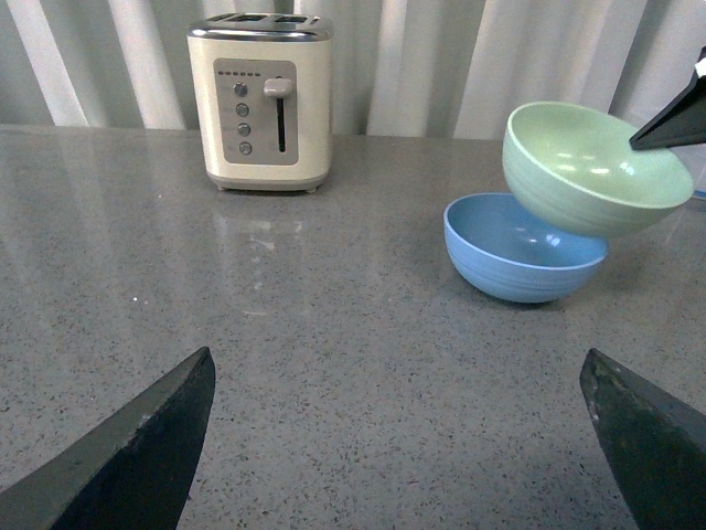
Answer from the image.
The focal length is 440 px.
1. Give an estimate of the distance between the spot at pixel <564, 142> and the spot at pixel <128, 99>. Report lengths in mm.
Going straight from the spot at pixel <564, 142> to the spot at pixel <128, 99> covers 712 millimeters.
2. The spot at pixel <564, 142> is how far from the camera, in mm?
The estimated depth of the spot at pixel <564, 142> from the camera is 396 millimeters.
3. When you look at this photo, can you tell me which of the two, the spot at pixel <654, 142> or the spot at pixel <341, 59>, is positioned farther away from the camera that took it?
Seen from the camera, of the spot at pixel <654, 142> and the spot at pixel <341, 59> the further one is the spot at pixel <341, 59>.
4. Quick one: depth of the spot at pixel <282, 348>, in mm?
The range from the camera to the spot at pixel <282, 348> is 315 millimeters.
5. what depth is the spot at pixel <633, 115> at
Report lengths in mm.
As far as I can tell, the spot at pixel <633, 115> is 754 millimeters from the camera.
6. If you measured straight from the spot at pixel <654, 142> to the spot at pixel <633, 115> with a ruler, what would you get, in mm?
A string stretched from the spot at pixel <654, 142> to the spot at pixel <633, 115> would measure 505 millimeters.
